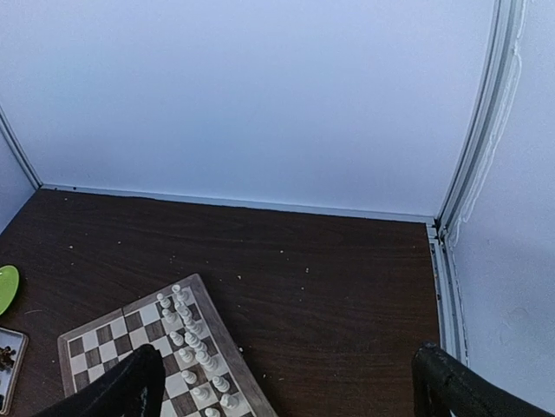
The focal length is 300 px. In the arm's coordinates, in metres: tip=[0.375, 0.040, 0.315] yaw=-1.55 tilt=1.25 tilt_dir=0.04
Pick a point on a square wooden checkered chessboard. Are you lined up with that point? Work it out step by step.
Square wooden checkered chessboard: pixel (95, 347)
Where the gripper would land if lowered straight down: below the image
Offset right in the image: about -0.311 m
Offset up in the image: about 0.088 m
Image right, in the arm's axes = (cos(yaw), sin(yaw)) = (cos(-1.55), sin(-1.55)) = (0.021, -1.000)
Image up, in the arm's axes = (-sin(yaw), cos(yaw)) = (1.000, 0.021)
Move = offset right * image right + offset up * image up = -0.311 * (0.021, -1.000) + 0.088 * (1.000, 0.021) = (0.081, 0.313) m
Target = tip + move = (0.375, 0.040) + (0.081, 0.313) = (0.456, 0.353) m
Length of the move = sqrt(0.081^2 + 0.313^2) = 0.323 m
Lined up (within 0.02 m)? 0.323 >= 0.02, so no
